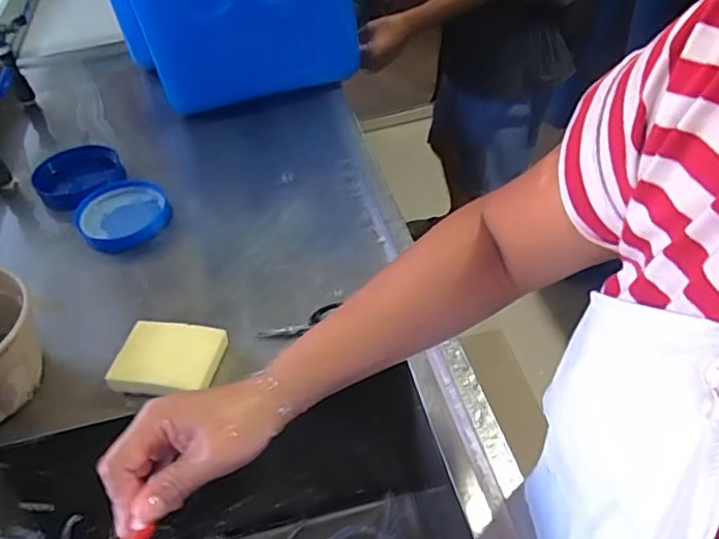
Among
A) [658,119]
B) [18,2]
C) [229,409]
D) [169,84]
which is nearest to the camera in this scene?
[658,119]

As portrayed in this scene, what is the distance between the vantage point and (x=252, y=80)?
95.3 centimetres

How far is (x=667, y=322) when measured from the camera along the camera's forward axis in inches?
10.08

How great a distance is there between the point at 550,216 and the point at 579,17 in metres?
1.719

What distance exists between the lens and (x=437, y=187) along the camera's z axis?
2503 mm

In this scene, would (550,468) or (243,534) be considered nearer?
(550,468)

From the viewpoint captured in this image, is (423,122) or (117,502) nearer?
(117,502)

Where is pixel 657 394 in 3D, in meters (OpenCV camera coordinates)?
(0.129, 0.054, 0.258)

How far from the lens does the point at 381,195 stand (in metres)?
0.805

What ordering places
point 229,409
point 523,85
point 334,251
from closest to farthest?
point 229,409, point 334,251, point 523,85

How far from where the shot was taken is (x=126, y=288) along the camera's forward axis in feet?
2.368

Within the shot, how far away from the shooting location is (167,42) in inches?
34.45

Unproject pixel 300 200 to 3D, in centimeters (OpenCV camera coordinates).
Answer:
(-8.2, -9.6, 82.7)

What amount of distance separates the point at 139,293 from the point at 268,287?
6.03 inches

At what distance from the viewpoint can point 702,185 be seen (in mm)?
247

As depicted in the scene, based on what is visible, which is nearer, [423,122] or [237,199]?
[237,199]

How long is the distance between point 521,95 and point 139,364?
901 mm

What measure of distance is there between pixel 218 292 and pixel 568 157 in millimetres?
480

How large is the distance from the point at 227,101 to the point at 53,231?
0.342 m

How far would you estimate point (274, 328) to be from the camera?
26.36 inches

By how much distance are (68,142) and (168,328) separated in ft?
2.346

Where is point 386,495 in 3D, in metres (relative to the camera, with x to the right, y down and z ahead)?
(0.039, 0.328, 0.866)

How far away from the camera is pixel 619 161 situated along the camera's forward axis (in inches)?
12.12
